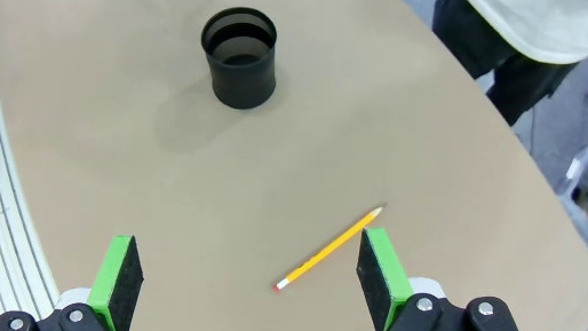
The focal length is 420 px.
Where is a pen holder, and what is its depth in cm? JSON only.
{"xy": [238, 37], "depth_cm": 49.5}
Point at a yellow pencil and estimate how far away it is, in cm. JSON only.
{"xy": [373, 214], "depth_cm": 44.7}
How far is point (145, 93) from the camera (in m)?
0.537
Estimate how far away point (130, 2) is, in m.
0.608
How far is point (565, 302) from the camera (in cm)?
37.7
